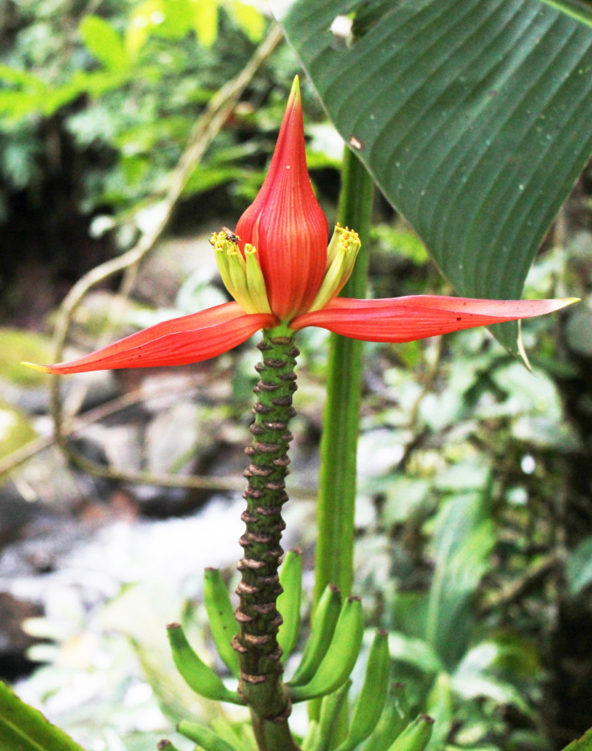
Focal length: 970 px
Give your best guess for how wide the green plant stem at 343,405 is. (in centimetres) ~1.9 cm.
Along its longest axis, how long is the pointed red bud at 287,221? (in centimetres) ~11.3 cm.
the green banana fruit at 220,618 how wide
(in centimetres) ~1.5 cm.
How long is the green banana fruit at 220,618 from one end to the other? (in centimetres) ~6.6 cm.
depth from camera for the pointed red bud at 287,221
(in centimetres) ~45.2 cm.
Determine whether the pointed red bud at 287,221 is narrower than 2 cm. No.
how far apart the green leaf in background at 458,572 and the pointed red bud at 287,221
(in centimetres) ~63.8 cm.
